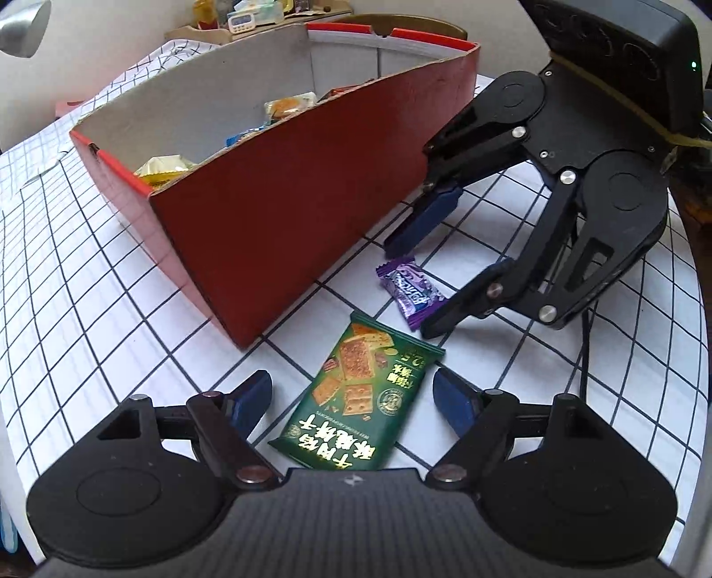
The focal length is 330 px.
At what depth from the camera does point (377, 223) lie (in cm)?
22.7

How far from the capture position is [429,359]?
0.161 m

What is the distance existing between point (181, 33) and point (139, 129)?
838 millimetres

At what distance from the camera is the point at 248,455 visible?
0.217ft

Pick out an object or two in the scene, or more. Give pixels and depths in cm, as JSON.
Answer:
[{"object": "green cracker packet", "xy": [360, 395], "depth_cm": 14.7}, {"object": "checked tablecloth", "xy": [89, 311], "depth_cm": 19.6}]

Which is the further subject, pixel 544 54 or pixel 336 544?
pixel 544 54

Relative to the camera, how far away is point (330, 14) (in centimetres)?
84.7

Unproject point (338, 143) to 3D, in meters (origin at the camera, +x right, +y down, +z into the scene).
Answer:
(-0.006, -0.069, 0.141)

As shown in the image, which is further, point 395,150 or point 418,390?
point 395,150

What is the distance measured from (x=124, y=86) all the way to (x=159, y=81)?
611 millimetres

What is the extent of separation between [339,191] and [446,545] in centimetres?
15.8

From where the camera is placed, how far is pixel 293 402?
0.519 feet

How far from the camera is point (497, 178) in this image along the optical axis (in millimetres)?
260

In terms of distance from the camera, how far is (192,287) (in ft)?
0.452

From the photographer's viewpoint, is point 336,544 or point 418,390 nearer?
point 336,544

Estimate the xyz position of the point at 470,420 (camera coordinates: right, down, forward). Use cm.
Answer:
(4.0, 4.2, 10.2)

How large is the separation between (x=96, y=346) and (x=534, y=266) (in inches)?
10.37

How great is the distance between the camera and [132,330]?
0.607ft
